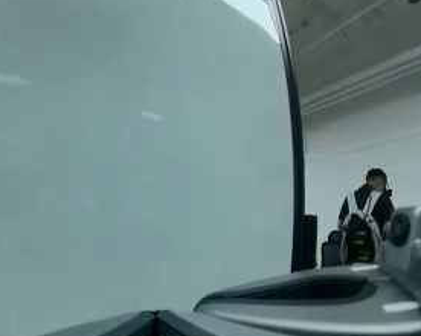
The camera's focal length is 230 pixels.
At what distance from the camera does the spot at pixel (202, 103) appear?
The camera is 222 millimetres from the spot at pixel (202, 103).
Tell me the distance between the camera and the spot at pixel (120, 216).
Looks like 163 millimetres.
Tell me if the spot at pixel (287, 248) is farther away than the spot at pixel (174, 255).
yep
The spot at pixel (141, 262) or the spot at pixel (195, 236): which one is farther away from the camera?
The spot at pixel (195, 236) is deeper.
Report the depth value at the spot at pixel (113, 123).
Roughly 167 millimetres from the viewpoint.
